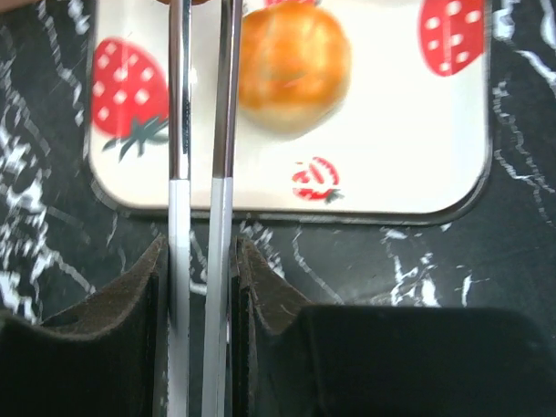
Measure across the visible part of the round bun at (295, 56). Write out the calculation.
Actual size ≈ 7.5 cm
Edges: (291, 133), (298, 2)
Size in the image = √((298 - 291)² + (133 - 2)²) = 131 px
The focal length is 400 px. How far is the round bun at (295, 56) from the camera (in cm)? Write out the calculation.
Depth = focal length × actual size / size in the image = 400 × 7.5 / 131 = 22.9 cm
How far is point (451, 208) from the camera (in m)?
0.24
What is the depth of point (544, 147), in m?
0.25
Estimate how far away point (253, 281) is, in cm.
9.8
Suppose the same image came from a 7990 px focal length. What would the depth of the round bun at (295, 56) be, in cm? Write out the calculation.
Depth = focal length × actual size / size in the image = 7990 × 7.5 / 131 = 457.4 cm
